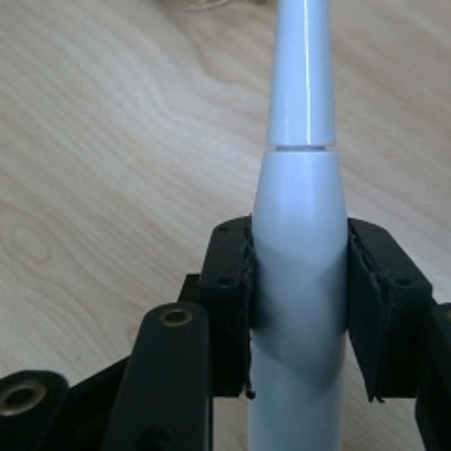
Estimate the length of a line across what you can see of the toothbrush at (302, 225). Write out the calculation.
Actual span ≈ 2.1 cm
Opposite edges: (252, 224), (346, 226)
Span in pixels = √((346 - 252)² + (226 - 224)²) = 94 px
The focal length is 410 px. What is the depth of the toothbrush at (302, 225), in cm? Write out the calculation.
Distance = focal length × actual span / span in pixels = 410 × 2.1 / 94 = 9.2 cm
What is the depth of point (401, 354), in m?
0.075
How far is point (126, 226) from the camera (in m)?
0.193
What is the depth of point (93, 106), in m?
0.207
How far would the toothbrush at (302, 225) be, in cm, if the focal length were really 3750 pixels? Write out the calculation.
Distance = focal length × actual span / span in pixels = 3750 × 2.1 / 94 = 83.8 cm
